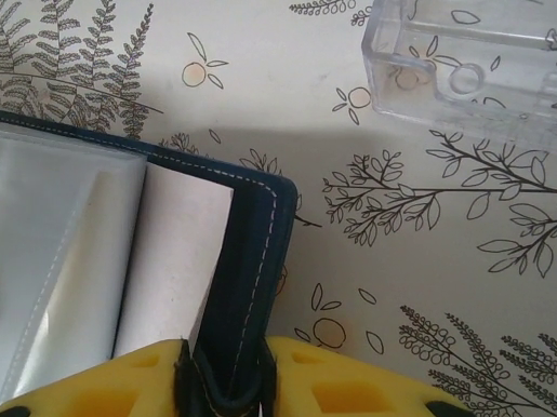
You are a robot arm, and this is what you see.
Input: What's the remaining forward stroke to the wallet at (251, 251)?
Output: 0.7 centimeters
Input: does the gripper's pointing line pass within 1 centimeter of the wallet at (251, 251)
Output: no
